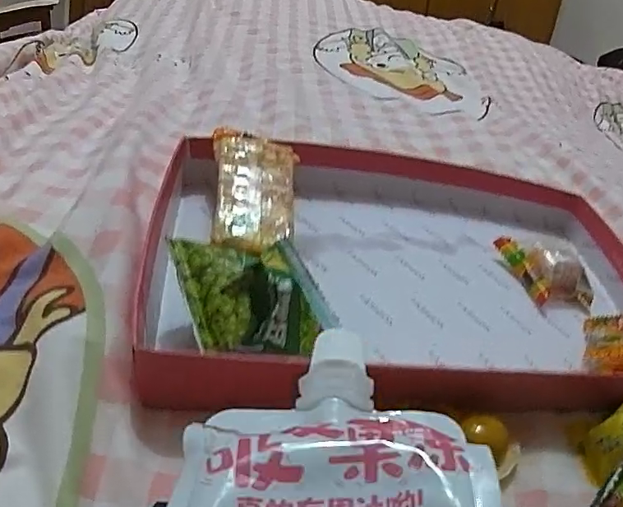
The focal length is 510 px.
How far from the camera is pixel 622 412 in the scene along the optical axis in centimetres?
17.9

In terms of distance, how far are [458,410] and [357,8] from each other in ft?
3.105

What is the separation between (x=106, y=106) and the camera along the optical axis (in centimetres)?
44.8

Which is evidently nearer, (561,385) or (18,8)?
(561,385)

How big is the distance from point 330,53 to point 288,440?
75.5 centimetres

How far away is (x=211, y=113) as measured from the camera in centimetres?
43.9

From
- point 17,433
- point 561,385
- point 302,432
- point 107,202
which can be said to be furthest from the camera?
point 107,202

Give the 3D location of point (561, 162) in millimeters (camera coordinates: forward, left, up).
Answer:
(526, -282, 119)

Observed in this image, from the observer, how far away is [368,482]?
0.090 metres

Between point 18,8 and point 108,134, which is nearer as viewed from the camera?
point 108,134

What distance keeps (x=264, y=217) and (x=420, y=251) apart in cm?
9.6

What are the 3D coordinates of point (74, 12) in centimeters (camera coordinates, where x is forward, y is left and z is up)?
(299.7, 161.6, 179.8)

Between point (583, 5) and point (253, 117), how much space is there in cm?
287.5

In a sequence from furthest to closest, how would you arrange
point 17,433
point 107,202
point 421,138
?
point 421,138 > point 107,202 > point 17,433

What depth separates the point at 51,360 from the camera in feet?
0.568

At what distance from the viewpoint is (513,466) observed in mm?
174

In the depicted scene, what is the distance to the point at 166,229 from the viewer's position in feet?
0.807

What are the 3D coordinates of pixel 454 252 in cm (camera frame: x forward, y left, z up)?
(29.5, -8.5, 0.3)

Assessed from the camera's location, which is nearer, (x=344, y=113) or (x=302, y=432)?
(x=302, y=432)

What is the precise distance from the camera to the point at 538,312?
0.864ft

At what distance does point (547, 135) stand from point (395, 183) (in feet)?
1.639

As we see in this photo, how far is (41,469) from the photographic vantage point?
14.3 cm

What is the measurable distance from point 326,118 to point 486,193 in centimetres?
21.3
